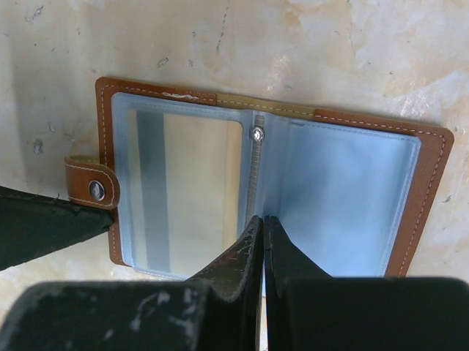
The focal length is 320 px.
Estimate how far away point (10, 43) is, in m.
0.148
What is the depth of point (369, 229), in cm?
15.1
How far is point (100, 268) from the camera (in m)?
0.188
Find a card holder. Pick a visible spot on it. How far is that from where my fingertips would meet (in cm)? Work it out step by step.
Where the fingertips would meet: pixel (265, 221), depth ≈ 14.9 cm
Card holder: pixel (216, 159), depth ≈ 14.9 cm
Ahead = object depth - fingertip depth = 14.9 - 14.9 = 0.0 cm
Right of the fingertips ≈ -2.3 cm
Down from the fingertips ≈ -2.9 cm
Total distance = sqrt(ahead^2 + right^2 + down^2) = sqrt(0.0^2 + (-2.3)^2 + (-2.9)^2) = 3.7 cm
